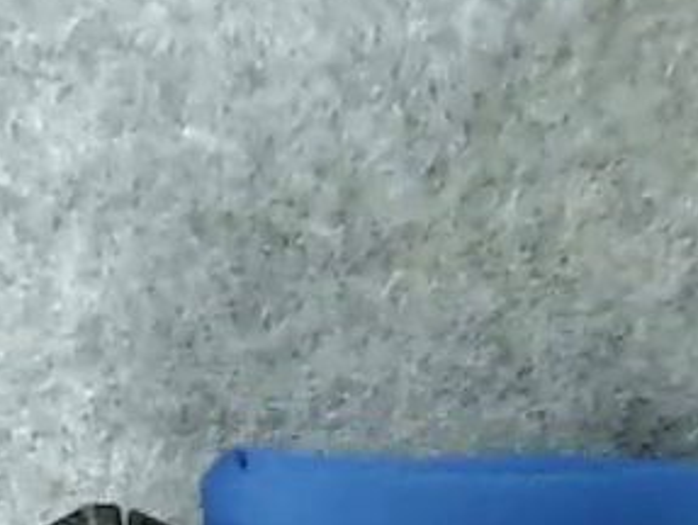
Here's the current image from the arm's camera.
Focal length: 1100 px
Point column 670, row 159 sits 0.144 m from the camera.
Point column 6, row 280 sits 0.128 m from the camera.
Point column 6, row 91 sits 0.124 m from the camera.
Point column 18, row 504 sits 0.133 m from the camera.
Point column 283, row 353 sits 0.137 m from the camera.
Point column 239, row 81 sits 0.130 m from the camera.
